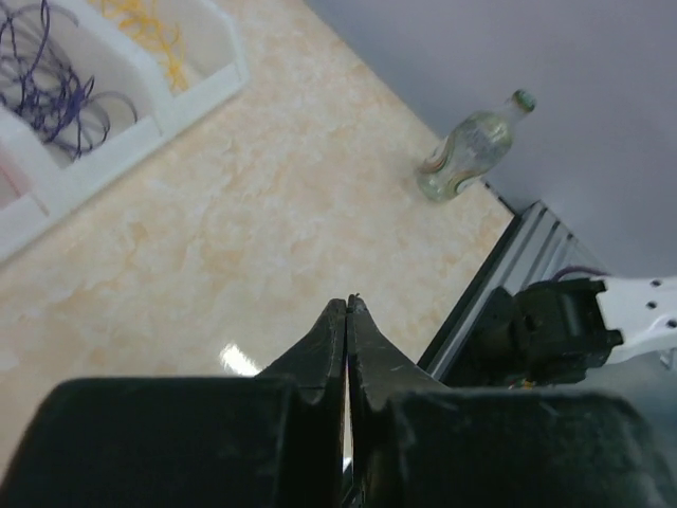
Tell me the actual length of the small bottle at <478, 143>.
About 17.0 centimetres.
